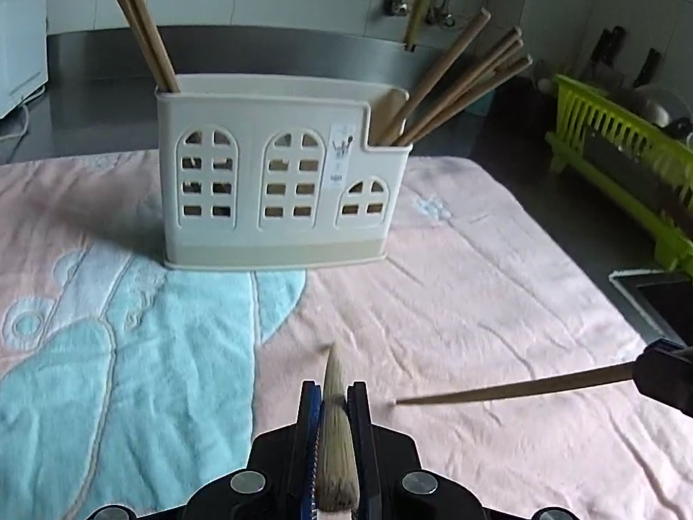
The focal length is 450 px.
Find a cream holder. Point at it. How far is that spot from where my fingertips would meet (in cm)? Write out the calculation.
Where the fingertips would meet: at (335, 398), depth ≈ 13.1 cm
Cream holder: at (282, 192), depth ≈ 32.4 cm
Forward = object depth − fingertip depth = 32.4 − 13.1 = 19.3 cm
Right of the fingertips ≈ -4.0 cm
Down from the fingertips ≈ -10.1 cm
Distance = √(forward² + right² + down²) = √(19.3² + (-4.0)² + (-10.1)²) = 22.1 cm
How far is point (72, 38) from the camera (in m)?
0.782
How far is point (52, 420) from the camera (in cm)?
21.6
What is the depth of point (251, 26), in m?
0.900
